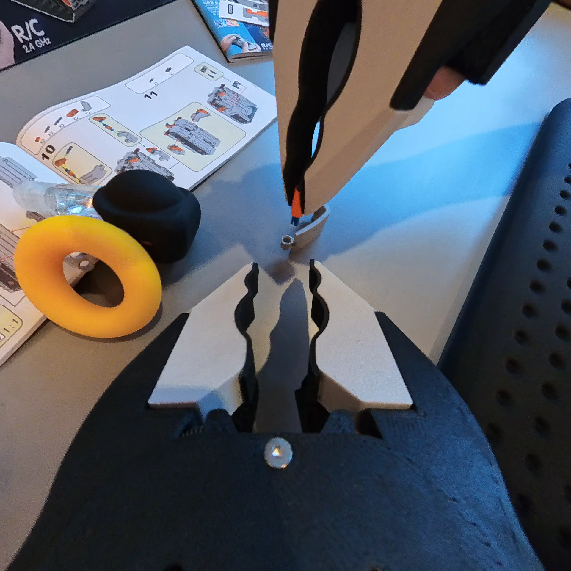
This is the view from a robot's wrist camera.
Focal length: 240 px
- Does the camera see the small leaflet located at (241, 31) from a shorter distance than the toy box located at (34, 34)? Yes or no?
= no
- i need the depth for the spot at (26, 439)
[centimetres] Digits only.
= 12.2
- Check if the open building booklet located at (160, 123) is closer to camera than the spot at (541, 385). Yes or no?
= no
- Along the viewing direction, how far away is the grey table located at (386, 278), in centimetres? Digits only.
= 18.1
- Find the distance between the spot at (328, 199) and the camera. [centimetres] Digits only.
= 12.1
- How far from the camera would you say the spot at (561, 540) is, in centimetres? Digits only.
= 11.7
